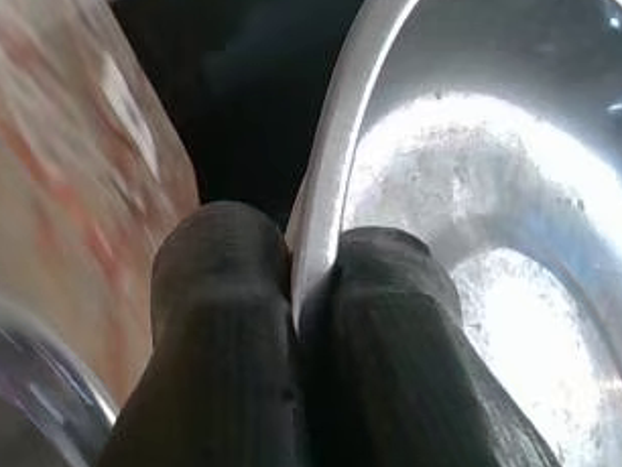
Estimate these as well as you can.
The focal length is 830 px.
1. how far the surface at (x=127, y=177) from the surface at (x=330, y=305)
roughly 580 millimetres
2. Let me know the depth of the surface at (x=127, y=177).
roughly 642 millimetres
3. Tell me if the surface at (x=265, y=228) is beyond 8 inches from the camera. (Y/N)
N
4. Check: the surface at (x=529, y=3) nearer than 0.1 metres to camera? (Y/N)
N
